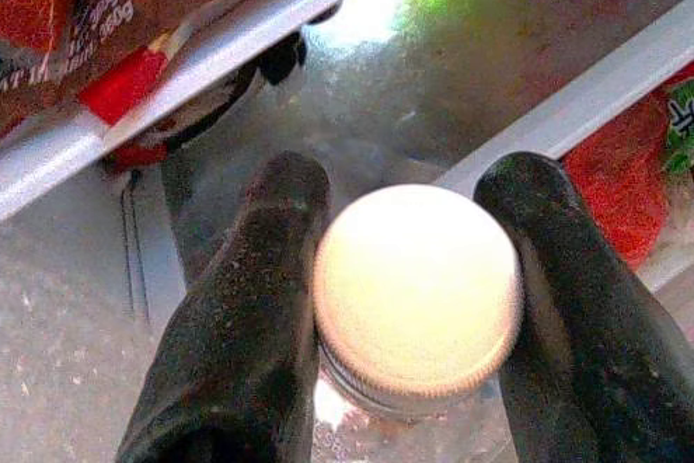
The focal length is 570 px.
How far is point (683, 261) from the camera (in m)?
0.363
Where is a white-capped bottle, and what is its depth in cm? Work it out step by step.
Pixel: (417, 292)
Endpoints: (321, 340), (515, 340)
Size in pixels = 515 - 321 = 194 px
Real size ≈ 2.5 cm
Depth = focal length · real size / size in pixels = 570 · 2.5 / 194 = 7.3 cm
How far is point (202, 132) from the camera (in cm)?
38.5
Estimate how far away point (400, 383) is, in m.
0.069
